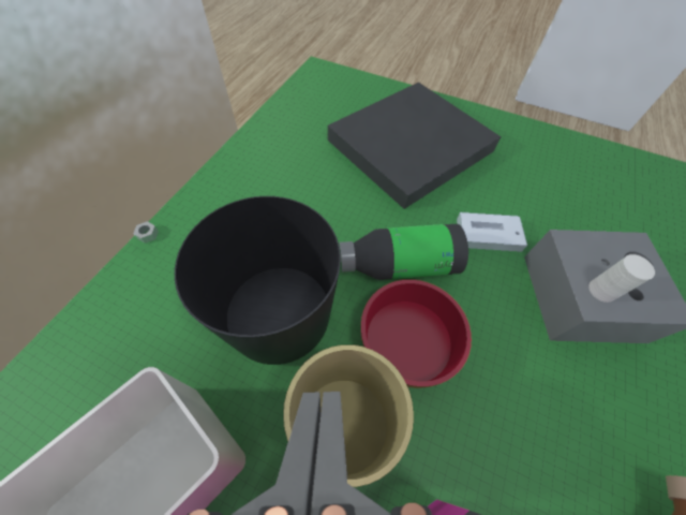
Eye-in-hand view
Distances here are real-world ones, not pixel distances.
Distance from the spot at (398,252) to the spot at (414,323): 7.1 cm
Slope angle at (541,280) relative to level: 90 degrees
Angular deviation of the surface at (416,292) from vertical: 8 degrees
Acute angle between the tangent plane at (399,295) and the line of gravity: 11 degrees
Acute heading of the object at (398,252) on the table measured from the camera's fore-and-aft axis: 82 degrees
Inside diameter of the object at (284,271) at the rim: 11.4 cm
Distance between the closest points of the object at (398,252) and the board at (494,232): 1.7 cm
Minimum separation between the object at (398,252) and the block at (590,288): 8.0 cm
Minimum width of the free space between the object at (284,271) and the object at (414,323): 2.7 cm
